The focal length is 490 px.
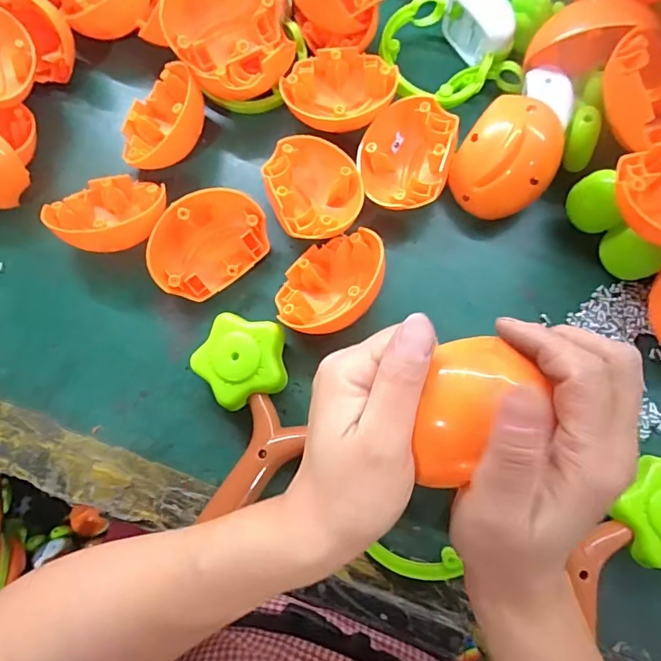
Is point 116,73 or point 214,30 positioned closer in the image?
point 214,30

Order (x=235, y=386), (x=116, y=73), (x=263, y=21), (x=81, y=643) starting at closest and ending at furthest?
(x=81, y=643) < (x=235, y=386) < (x=263, y=21) < (x=116, y=73)

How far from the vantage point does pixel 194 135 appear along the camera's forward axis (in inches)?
15.69

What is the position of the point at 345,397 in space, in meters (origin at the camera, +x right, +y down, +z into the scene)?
(0.006, 0.027, 0.200)

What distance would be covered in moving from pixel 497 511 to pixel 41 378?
35.7cm

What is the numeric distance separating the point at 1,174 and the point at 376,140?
30.1 centimetres

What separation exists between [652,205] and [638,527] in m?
0.216

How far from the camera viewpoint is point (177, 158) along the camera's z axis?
0.401 m

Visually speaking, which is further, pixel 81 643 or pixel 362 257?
pixel 362 257

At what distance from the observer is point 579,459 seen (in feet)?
0.598

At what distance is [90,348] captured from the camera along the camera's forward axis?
39.5 centimetres

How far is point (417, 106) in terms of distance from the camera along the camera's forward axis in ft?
1.240

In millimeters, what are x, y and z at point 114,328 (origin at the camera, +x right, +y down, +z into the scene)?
(-176, -2, 398)

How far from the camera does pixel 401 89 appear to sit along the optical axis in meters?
0.386

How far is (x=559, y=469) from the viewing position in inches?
7.34

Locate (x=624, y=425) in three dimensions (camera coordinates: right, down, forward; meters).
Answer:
(0.118, 0.038, 0.196)

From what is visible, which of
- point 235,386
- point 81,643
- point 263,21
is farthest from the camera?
point 263,21

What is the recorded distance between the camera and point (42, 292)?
1.340 feet

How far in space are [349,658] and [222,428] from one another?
171 millimetres

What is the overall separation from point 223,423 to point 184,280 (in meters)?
0.113

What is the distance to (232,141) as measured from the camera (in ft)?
1.444

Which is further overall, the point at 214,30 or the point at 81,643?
the point at 214,30

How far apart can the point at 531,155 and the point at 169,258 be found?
0.284 meters
